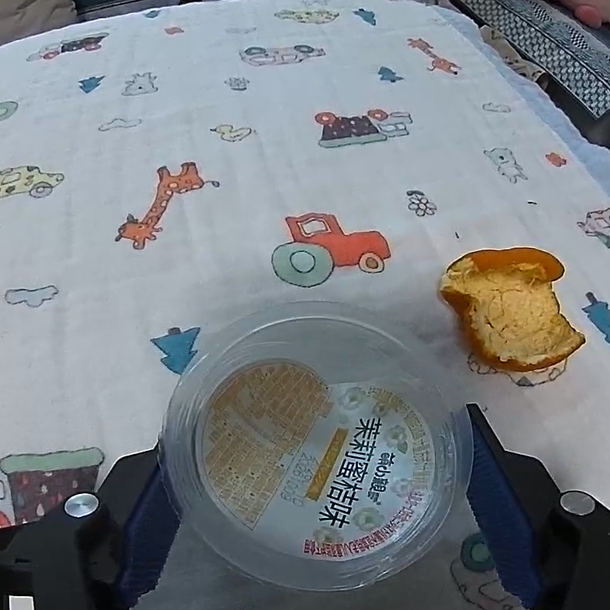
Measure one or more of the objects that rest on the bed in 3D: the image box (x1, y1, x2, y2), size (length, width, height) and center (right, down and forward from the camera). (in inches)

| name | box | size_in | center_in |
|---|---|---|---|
| orange peel | [439, 247, 585, 372] | [1.7, 1.7, 0.9] | [2.8, 0.2, 6.0] |

